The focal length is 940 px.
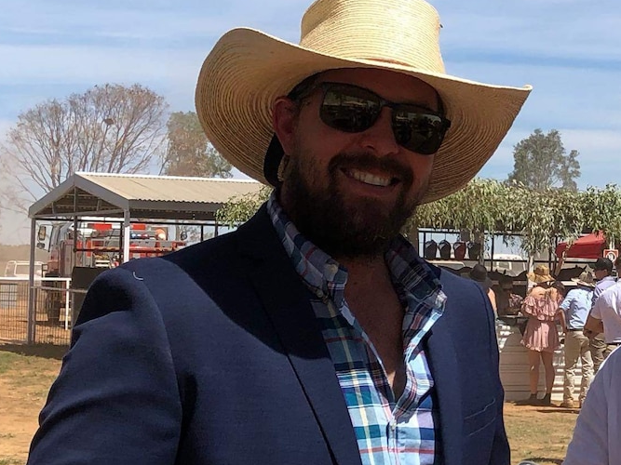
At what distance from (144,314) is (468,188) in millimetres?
17653

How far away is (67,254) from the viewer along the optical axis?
2659 cm

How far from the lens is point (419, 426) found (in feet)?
6.34

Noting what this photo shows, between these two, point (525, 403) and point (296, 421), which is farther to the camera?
point (525, 403)

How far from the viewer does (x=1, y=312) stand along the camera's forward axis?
22.5 m

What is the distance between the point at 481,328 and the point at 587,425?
446 mm

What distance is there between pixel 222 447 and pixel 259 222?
0.58 m

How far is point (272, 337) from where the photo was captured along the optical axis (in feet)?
5.98

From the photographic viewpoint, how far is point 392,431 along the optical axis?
6.13 feet

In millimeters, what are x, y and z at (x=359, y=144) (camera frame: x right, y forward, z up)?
(109, 2078, 194)

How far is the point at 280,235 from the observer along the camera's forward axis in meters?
2.06

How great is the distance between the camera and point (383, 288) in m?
2.22

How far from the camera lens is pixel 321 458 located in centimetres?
173

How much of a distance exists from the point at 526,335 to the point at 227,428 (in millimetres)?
11770

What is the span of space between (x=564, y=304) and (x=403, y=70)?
1068cm

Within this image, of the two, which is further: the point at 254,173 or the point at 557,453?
the point at 557,453

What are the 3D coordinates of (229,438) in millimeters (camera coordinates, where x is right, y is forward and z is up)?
(-144, 1668, -368)

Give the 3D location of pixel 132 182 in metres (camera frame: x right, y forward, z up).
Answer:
(-3.56, 18.78, 1.00)

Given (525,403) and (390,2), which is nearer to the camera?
(390,2)

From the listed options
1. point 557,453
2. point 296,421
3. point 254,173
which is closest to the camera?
point 296,421

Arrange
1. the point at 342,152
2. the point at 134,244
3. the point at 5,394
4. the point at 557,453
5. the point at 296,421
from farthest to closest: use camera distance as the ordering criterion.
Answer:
1. the point at 134,244
2. the point at 5,394
3. the point at 557,453
4. the point at 342,152
5. the point at 296,421

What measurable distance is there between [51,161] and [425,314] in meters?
47.6

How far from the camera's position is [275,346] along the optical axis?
1.81 m
